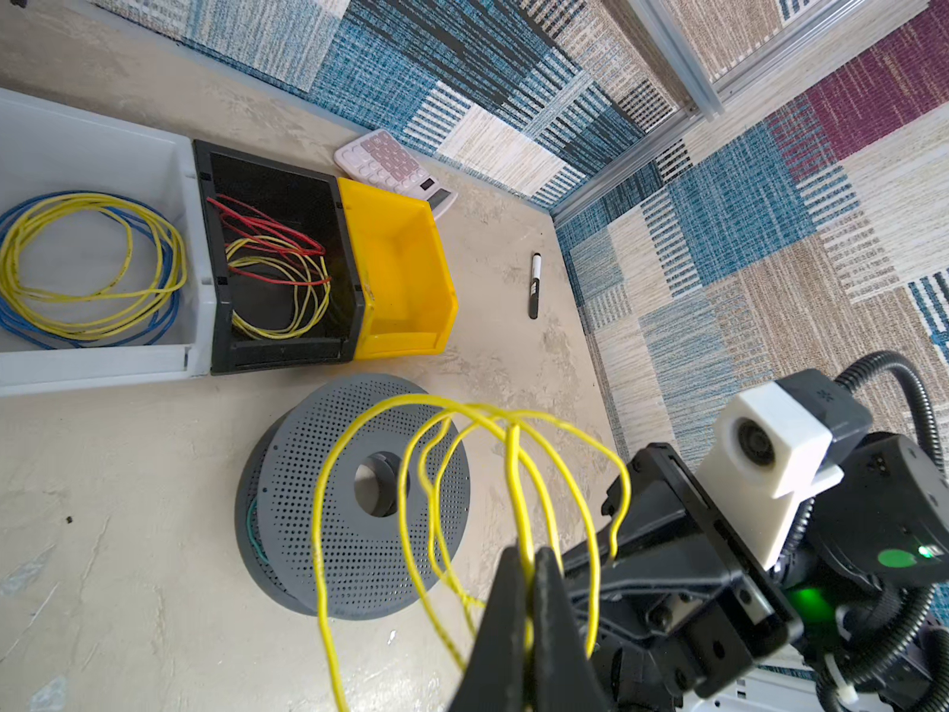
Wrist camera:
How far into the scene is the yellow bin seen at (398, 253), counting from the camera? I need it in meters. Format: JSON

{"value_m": 0.551}

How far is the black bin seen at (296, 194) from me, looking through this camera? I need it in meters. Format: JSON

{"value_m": 0.416}

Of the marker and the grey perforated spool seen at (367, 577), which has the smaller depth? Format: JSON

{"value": "grey perforated spool"}

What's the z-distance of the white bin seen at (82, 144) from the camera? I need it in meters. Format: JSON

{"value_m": 0.298}

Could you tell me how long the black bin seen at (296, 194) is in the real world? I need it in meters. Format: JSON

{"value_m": 0.185}

